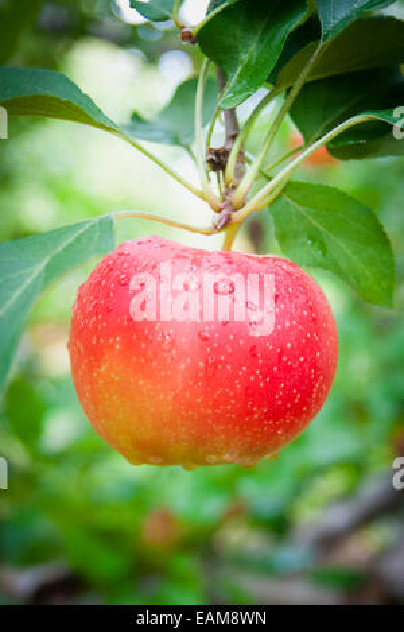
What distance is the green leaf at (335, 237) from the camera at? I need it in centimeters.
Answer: 25.9
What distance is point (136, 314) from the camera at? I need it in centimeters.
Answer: 22.6
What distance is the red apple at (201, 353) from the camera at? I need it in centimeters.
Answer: 22.5
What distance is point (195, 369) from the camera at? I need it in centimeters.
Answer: 22.6
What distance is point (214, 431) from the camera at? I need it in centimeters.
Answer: 23.2
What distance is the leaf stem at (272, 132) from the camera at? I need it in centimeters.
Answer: 24.2
